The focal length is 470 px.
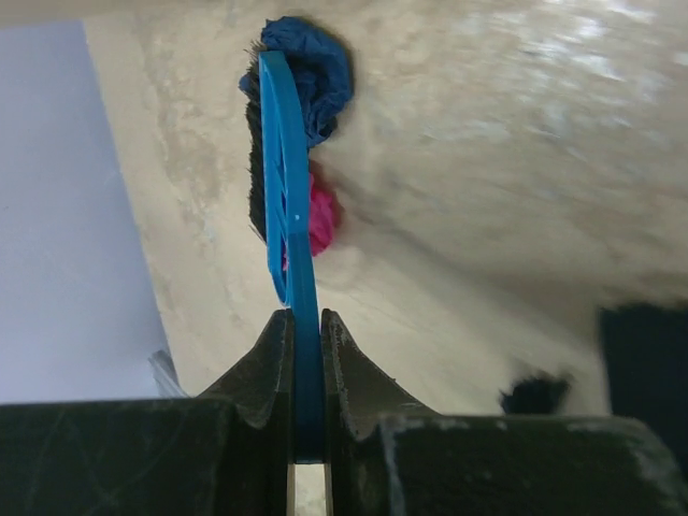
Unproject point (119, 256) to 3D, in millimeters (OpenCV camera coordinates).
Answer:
(-237, -2, 477)

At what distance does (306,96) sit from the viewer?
0.166 meters

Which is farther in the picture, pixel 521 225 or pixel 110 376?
pixel 110 376

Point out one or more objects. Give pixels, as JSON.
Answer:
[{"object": "blue brush", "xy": [286, 194]}]

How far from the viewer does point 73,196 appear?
428 mm

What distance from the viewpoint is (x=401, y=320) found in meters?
0.187

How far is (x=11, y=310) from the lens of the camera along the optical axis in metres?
0.427

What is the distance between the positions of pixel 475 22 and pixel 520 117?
0.089ft

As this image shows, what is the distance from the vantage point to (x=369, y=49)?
0.494 ft

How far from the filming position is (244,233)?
0.261m

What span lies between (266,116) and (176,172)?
15.7 centimetres

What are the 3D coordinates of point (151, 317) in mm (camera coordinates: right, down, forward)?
(-227, 70, 534)

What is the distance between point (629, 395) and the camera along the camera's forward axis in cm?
12.6

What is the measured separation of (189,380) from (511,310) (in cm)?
40.5

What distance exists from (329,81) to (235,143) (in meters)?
0.088

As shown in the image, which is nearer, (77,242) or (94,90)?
(94,90)

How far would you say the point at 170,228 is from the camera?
35.4 centimetres

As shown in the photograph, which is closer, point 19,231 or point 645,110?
point 645,110
